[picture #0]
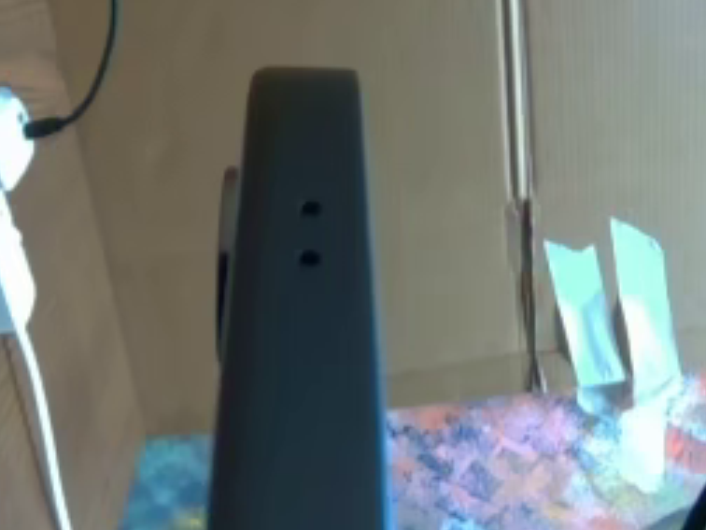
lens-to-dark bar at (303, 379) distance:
8.2 cm
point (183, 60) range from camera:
89.1 cm
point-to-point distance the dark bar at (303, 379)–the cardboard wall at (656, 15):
93.3 cm
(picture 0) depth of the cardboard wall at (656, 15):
93.4 cm
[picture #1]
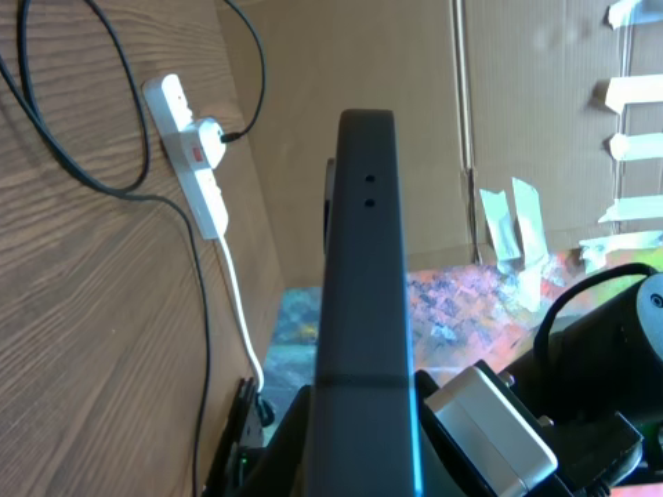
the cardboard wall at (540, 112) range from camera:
88.6 cm
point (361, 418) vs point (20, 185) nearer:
point (361, 418)
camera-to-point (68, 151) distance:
35.1 cm
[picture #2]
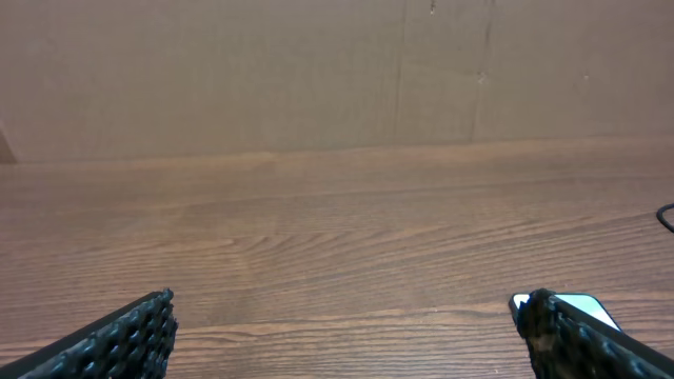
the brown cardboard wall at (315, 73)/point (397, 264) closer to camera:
point (397, 264)
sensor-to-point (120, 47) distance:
52.9 cm
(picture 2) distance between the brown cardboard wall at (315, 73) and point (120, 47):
30.6 cm
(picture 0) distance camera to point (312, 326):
8.6 cm
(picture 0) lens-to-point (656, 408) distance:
105.8 cm
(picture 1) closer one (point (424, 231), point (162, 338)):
point (162, 338)
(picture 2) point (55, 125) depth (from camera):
57.5 cm
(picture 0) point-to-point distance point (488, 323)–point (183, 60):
42.1 cm
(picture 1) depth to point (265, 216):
95.2 cm
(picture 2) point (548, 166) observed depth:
55.1 cm
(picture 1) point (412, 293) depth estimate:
104.9 cm
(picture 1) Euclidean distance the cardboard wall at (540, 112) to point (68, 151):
84.3 cm
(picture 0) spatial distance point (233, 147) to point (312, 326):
85.0 cm
